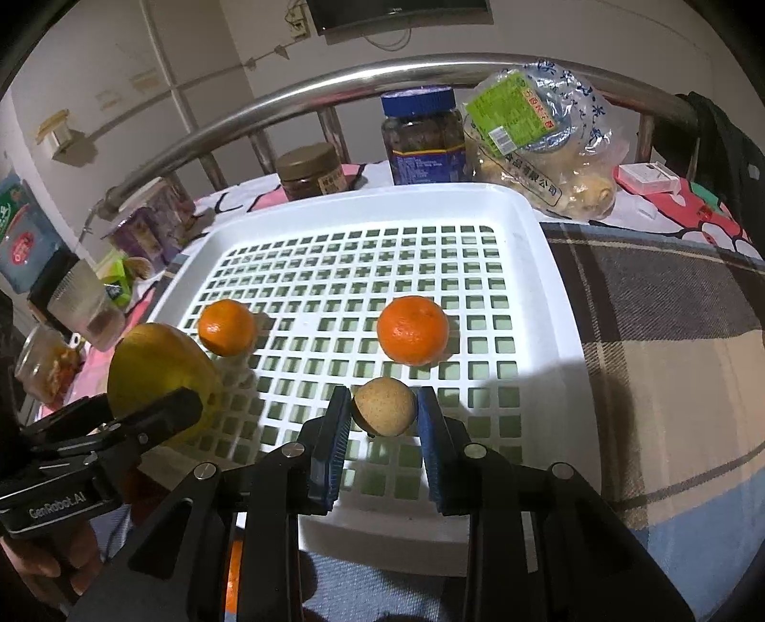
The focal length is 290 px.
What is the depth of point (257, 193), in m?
0.413
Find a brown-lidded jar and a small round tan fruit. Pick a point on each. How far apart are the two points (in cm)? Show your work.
Brown-lidded jar: at (311, 170), depth ≈ 27.6 cm
Small round tan fruit: at (384, 405), depth ≈ 11.1 cm
Offset across the image ≈ 20.4 cm
Depth offset = 27.6 - 11.1 = 16.5 cm
Total distance = √(offset across the image² + depth offset²) = √(20.4² + 16.5²) = 26.2 cm
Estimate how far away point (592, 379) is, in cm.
13.6
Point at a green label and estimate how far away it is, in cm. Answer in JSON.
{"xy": [511, 113], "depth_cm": 19.4}
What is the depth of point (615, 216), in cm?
22.1
